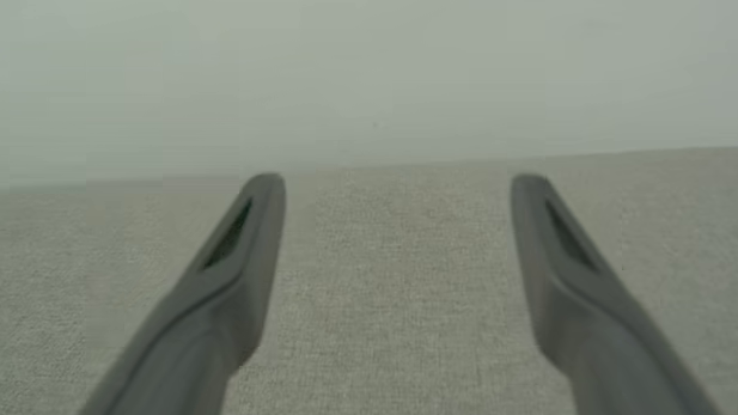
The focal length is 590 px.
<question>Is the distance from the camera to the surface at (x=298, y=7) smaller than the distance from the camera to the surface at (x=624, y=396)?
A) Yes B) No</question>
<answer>B)</answer>
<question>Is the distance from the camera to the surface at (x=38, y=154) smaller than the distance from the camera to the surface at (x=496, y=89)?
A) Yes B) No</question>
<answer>B)</answer>
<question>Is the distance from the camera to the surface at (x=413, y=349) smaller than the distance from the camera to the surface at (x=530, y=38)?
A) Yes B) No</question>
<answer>A)</answer>
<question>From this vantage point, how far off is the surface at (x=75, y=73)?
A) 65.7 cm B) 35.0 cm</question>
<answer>A)</answer>
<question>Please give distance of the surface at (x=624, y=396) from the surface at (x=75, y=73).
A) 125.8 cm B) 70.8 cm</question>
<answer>B)</answer>
